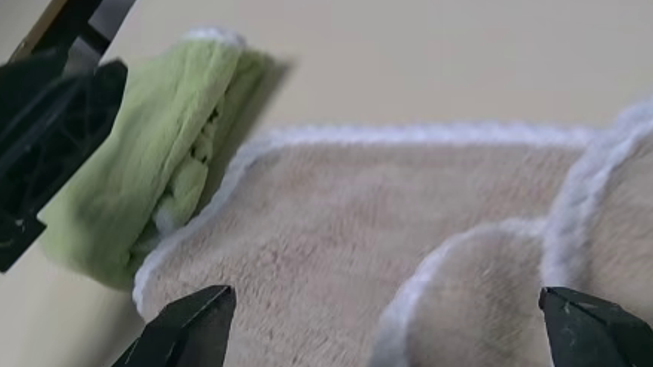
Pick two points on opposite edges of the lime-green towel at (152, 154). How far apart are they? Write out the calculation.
Real size ≈ 14.8 cm
Edge pixels: (80, 272), (227, 33)
Apparent size = sqrt((227 - 80)^2 + (272 - 33)^2) = 281 px
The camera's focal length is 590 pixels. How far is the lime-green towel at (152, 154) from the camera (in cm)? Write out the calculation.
Depth = focal length * real size / apparent size = 590 * 14.8 / 281 = 31.1 cm
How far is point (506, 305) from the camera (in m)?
0.154
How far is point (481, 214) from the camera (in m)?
0.193
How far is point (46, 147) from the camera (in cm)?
21.4
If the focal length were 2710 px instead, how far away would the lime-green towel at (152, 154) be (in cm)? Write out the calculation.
Depth = focal length * real size / apparent size = 2710 * 14.8 / 281 = 142.7 cm
